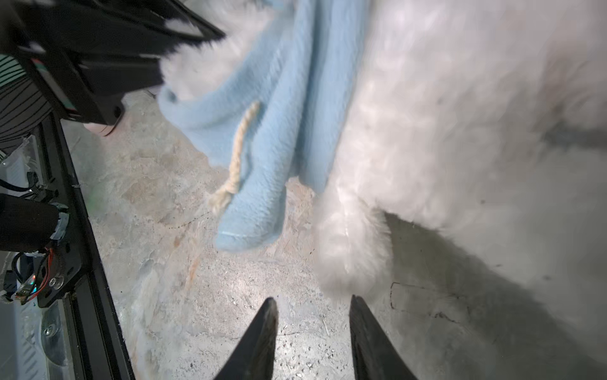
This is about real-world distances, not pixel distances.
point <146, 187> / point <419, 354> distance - 360 mm
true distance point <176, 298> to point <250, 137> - 215 mm
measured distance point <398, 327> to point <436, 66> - 168 mm
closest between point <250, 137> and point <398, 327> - Point <250, 137>
